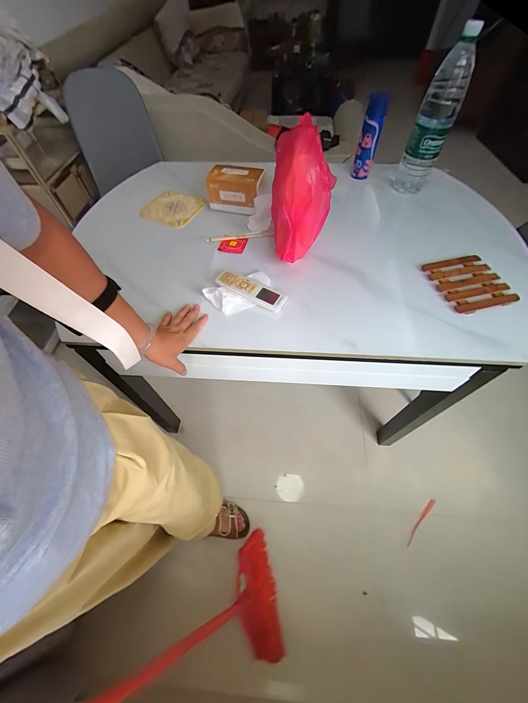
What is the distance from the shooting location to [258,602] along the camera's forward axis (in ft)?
2.633

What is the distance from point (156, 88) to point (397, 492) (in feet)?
8.059

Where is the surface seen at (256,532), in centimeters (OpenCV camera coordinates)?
(-2.6, 62.4, 94.5)

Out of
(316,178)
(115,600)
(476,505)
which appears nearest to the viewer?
(316,178)

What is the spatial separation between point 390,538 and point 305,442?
1.547 ft

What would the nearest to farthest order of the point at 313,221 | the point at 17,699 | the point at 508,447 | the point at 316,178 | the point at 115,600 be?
1. the point at 316,178
2. the point at 313,221
3. the point at 17,699
4. the point at 115,600
5. the point at 508,447

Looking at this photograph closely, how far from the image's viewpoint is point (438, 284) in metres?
0.610

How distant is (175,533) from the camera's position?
0.805m

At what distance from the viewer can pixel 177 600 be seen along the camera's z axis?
0.909 metres

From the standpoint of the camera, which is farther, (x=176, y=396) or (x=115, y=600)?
(x=176, y=396)

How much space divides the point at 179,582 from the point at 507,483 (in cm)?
126.8

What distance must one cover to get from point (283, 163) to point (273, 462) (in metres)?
1.149

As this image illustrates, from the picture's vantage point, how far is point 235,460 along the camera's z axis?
123.2cm

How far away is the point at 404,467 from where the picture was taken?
1.111 m

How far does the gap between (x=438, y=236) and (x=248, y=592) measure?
4.149 feet

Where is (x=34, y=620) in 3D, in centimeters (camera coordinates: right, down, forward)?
(-27.7, 32.6, 33.1)

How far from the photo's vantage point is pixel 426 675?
82.7 centimetres

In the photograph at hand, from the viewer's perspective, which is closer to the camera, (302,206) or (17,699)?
(302,206)

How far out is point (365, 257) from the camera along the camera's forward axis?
1123 millimetres

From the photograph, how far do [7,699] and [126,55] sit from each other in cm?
292.2

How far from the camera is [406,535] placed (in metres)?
1.028

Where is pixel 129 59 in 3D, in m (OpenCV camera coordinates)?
(-0.847, -1.833, 1.716)
